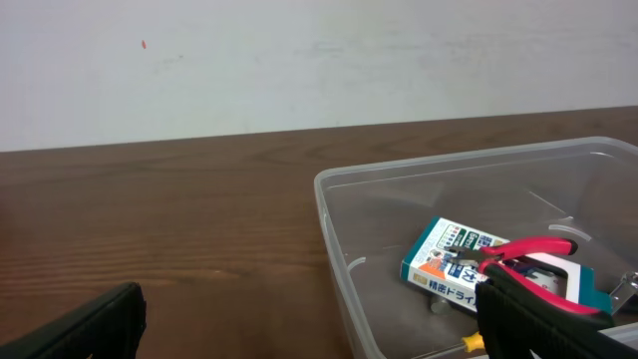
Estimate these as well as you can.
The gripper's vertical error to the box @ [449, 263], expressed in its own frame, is 110 millimeters down.
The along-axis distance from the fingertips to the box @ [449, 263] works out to 143 millimeters.
